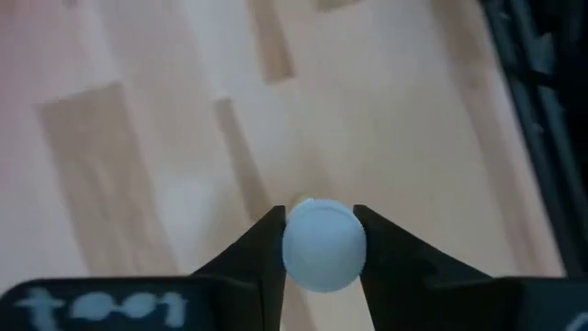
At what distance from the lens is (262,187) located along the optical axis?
164 mm

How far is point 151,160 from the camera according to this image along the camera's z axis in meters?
0.162

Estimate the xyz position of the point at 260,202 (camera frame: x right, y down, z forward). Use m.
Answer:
(-0.020, 0.019, 0.164)

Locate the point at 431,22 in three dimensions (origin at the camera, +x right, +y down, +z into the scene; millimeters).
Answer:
(69, -75, 151)

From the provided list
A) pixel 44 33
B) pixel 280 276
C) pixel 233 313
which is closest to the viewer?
pixel 233 313

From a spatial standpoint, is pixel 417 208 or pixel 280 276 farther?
pixel 417 208

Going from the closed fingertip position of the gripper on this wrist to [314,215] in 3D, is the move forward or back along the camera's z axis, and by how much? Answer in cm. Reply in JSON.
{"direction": "back", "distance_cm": 1.9}

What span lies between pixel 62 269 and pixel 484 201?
0.234 meters

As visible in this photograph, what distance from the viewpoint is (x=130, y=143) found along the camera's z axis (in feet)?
0.524

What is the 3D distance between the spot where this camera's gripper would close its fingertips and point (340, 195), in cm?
5.8

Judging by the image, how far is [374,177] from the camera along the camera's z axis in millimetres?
166

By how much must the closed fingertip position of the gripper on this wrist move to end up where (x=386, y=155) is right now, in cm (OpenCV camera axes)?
(4.0, -2.6, 5.6)

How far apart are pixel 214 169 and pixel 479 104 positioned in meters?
0.146

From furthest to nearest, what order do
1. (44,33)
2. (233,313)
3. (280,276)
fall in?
(44,33)
(280,276)
(233,313)

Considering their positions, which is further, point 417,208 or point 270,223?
point 417,208

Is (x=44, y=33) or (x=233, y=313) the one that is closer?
(x=233, y=313)

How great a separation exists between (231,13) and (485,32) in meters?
0.132

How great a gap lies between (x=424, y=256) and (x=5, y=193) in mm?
201

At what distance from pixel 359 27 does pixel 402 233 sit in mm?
114

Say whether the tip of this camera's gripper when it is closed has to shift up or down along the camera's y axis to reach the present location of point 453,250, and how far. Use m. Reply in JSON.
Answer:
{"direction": "down", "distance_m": 0.026}

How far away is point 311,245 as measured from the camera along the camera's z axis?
0.089 metres

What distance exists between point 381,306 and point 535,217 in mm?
141

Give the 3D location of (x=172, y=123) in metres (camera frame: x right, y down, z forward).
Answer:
(-0.067, -0.024, 0.160)

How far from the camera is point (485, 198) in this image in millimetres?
165

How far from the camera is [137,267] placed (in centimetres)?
16.3

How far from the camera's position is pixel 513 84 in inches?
5.96

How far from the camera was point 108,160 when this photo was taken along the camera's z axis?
0.161m
